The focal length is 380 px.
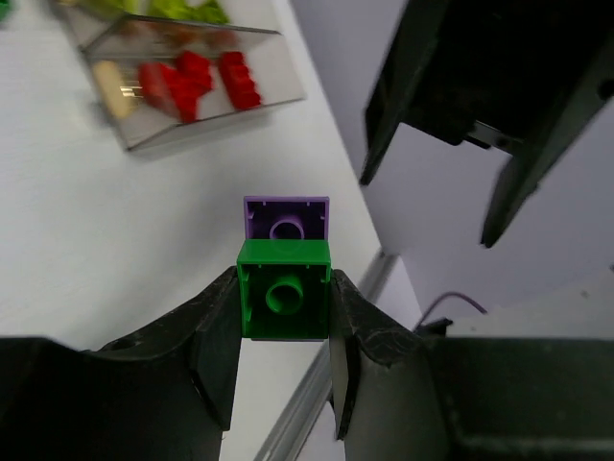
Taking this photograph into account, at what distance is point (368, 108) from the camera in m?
0.228

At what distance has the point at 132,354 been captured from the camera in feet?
0.209

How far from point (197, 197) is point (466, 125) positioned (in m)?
0.243

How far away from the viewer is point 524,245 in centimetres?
66.0

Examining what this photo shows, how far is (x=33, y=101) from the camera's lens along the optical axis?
0.823 feet

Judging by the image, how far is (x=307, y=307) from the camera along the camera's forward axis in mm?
139

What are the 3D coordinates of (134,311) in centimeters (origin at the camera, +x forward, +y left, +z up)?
(28.3, 12.5, -5.8)

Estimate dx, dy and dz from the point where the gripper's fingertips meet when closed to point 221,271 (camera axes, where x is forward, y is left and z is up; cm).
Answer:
(21.5, 7.1, -1.9)

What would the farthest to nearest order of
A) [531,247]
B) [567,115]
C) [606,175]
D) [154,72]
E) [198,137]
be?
[531,247] > [606,175] > [198,137] > [154,72] > [567,115]

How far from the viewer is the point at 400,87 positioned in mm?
169

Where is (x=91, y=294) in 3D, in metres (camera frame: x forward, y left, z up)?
(0.259, 0.144, -0.042)

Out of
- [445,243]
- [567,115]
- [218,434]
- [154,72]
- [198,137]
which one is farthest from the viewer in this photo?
[445,243]

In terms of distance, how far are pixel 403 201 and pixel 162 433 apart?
2.280 ft

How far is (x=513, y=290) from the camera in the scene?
705 millimetres

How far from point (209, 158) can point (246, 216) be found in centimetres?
25.9

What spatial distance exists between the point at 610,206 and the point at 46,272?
28.85 inches

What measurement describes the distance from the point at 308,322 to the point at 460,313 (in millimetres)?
725

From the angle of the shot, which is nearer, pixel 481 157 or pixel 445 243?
pixel 481 157

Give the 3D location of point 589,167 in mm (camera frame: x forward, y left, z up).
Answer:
(570, -443, 102)

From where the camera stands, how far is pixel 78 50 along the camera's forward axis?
0.933 ft

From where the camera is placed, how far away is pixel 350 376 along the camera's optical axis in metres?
0.079

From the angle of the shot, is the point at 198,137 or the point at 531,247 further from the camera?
the point at 531,247

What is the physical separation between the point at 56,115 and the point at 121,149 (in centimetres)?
5.0

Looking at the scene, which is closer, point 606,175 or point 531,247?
point 606,175

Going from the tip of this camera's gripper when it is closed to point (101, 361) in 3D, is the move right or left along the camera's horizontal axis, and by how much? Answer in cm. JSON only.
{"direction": "left", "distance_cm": 1.7}

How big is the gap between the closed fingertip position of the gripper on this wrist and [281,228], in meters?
0.019

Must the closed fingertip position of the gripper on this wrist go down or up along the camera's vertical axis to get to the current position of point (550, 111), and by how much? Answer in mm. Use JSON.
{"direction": "up", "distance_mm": 71}
